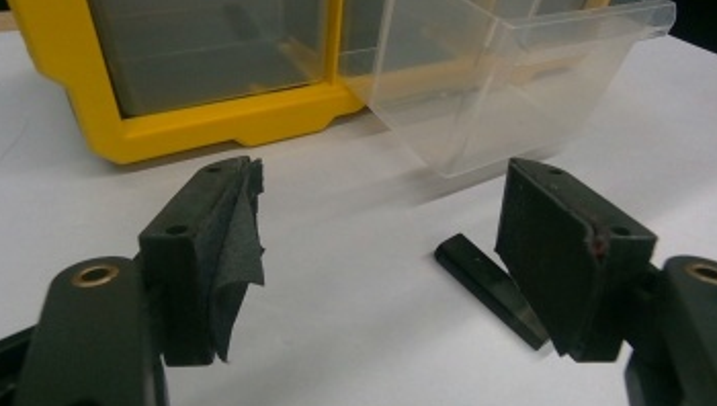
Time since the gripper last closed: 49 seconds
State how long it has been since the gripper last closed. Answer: It has been 49 seconds since the gripper last closed.
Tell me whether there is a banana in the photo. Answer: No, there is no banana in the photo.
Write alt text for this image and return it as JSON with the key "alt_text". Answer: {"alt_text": "Open black gripper jaws above a white surface with a small black bar, in front of a yellow storage unit with a clear drawer"}
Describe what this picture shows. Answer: Two dark gripper jaws are open over a white surface with a small black bar lying near the right jaw, and behind them is a yellow-framed organizer with a clear plastic drawer pulled out.
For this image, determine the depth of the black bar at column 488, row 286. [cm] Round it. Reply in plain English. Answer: In this image, the depth of the black bar at column 488, row 286 is roughly 19 cm.
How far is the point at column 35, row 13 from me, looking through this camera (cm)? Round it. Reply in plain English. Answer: The camera sees the point at column 35, row 13 at a depth of 17 cm.
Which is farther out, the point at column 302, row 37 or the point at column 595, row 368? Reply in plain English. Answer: Between the point at column 302, row 37 and the point at column 595, row 368, the one lying at greater depth is the point at column 302, row 37.
